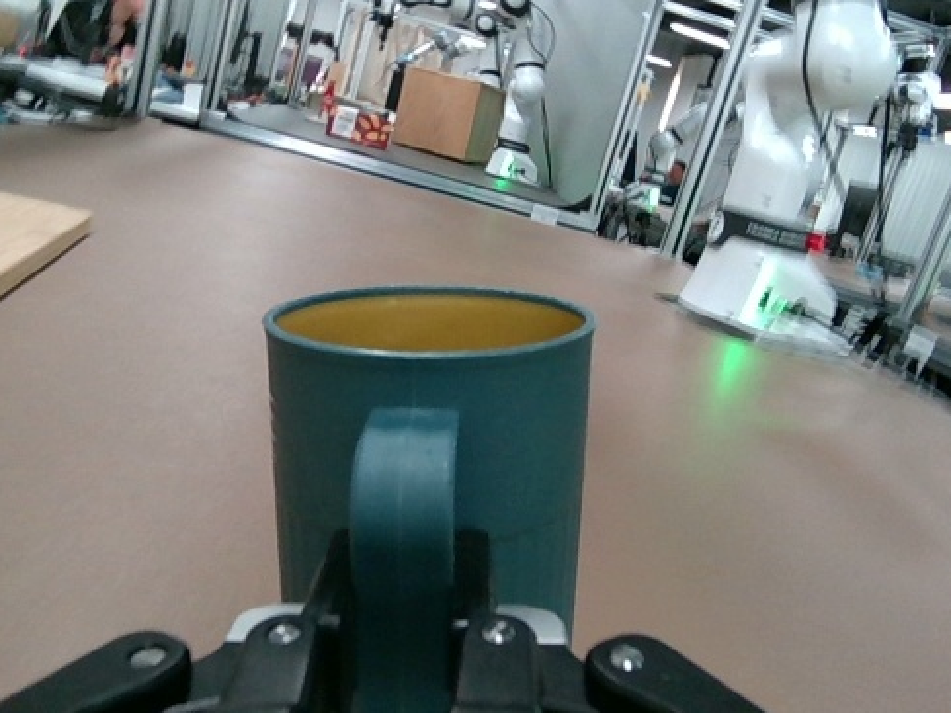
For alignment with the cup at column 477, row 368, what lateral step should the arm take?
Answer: Right 15 mm.
